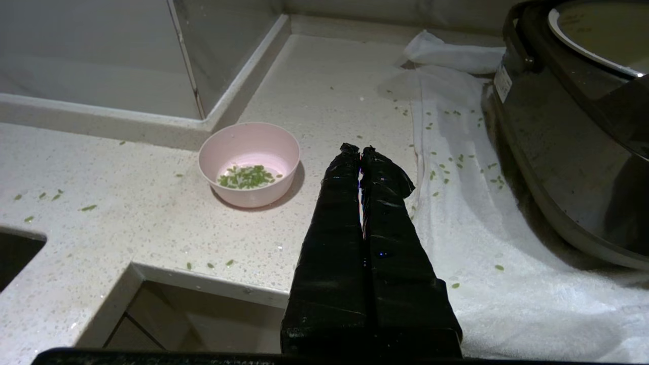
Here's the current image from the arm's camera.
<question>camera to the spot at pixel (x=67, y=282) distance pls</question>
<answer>About 32.5 cm</answer>
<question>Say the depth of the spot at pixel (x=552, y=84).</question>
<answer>About 33.0 cm</answer>
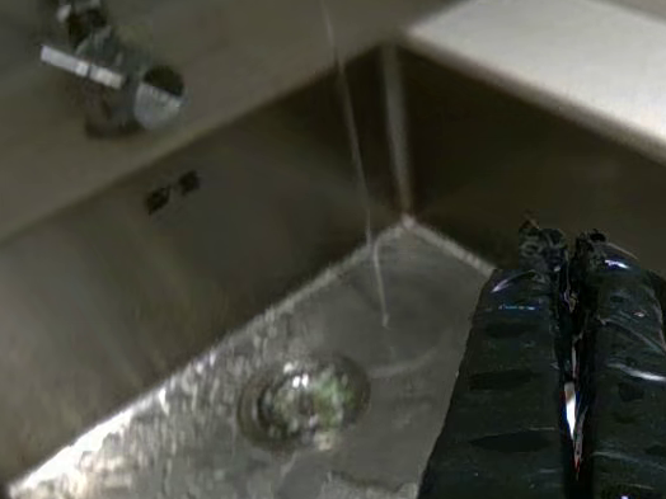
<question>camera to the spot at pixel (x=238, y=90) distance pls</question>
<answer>About 75.5 cm</answer>
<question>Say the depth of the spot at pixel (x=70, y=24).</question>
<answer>About 64.5 cm</answer>
